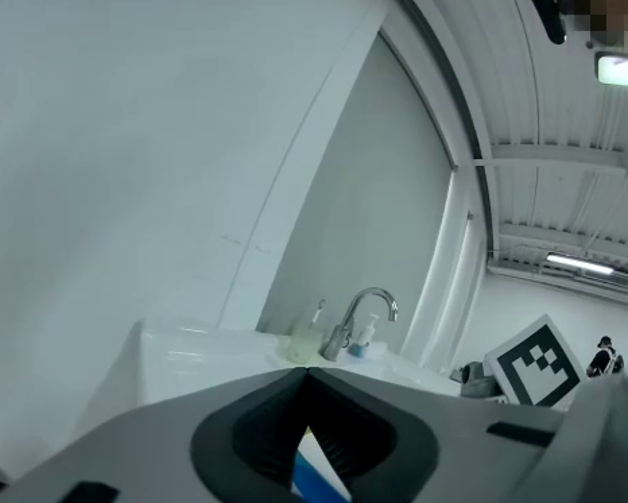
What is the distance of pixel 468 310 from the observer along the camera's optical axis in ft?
8.052

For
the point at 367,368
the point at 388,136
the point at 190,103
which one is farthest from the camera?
the point at 388,136

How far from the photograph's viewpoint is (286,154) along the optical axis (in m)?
0.454

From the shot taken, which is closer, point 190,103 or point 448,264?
point 190,103

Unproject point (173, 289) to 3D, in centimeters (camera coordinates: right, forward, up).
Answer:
(-26.6, 33.1, -6.7)

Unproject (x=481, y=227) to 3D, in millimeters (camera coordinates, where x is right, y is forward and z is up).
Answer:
(2175, 2254, 356)

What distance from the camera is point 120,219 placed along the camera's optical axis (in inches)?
10.43

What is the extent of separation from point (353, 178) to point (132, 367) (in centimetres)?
91.5

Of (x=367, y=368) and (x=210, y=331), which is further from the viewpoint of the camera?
(x=367, y=368)

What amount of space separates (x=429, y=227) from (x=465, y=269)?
1217 millimetres

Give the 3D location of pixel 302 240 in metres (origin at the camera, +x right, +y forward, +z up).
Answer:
(-0.038, 0.684, 0.037)

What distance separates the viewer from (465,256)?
2.152m

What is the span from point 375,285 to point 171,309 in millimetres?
909

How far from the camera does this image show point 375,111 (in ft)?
2.875

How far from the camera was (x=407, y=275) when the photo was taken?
127.5 cm

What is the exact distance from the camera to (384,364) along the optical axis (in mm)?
708

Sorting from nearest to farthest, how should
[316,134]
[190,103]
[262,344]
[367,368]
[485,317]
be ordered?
[190,103]
[262,344]
[316,134]
[367,368]
[485,317]

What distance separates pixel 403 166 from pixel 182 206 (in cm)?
113.3

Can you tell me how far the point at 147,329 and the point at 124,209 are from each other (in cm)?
21.4

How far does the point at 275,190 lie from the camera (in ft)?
1.470

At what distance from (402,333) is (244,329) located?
1.322 metres

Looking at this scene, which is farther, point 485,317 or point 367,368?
point 485,317

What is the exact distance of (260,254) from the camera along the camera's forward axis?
44.2 cm
